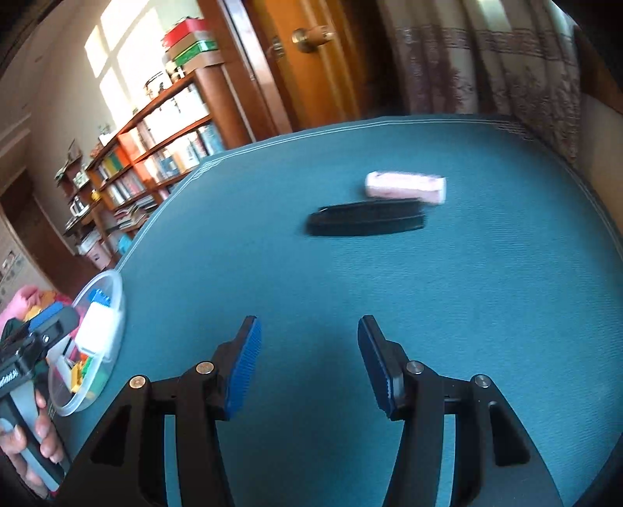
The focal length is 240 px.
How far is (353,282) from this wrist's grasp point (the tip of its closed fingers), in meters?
0.06

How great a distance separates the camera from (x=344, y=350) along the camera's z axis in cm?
13.9

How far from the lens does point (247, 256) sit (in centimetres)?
23.2

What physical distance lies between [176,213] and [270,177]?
19.1 centimetres

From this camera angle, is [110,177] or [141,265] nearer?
[141,265]

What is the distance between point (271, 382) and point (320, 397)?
34 mm

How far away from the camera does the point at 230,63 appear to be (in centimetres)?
89.5

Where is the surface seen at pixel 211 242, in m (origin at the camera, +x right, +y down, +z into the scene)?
(-0.116, -0.021, 0.271)

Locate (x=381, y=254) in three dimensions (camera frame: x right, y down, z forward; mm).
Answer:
(57, -4, 180)

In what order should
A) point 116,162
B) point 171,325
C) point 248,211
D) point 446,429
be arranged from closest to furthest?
point 446,429 < point 171,325 < point 248,211 < point 116,162

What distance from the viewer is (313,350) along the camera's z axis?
146 mm

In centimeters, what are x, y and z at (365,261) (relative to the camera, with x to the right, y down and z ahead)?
(4.4, 0.1, 18.1)

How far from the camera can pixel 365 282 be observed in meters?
0.17

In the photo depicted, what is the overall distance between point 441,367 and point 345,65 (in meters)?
0.75

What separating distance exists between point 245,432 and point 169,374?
0.297 ft

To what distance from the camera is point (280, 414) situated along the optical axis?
0.12 metres

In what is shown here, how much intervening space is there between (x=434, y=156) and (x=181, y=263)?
345mm

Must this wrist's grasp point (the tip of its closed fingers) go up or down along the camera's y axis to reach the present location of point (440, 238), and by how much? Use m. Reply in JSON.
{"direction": "up", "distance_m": 0.054}

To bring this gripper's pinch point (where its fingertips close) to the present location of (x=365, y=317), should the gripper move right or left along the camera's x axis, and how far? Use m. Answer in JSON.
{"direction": "right", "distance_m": 0.027}

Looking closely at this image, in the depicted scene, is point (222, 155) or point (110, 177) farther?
point (110, 177)

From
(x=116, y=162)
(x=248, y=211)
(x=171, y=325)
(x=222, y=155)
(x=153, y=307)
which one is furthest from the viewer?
(x=116, y=162)

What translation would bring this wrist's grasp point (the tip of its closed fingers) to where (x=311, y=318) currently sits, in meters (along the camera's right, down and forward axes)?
(0.002, 0.004, 0.034)

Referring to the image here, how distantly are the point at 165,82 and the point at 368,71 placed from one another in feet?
3.73

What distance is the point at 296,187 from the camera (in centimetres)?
29.3

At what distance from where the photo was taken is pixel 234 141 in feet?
3.59

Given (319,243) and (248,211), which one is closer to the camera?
(319,243)

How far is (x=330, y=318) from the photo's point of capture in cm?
15.8
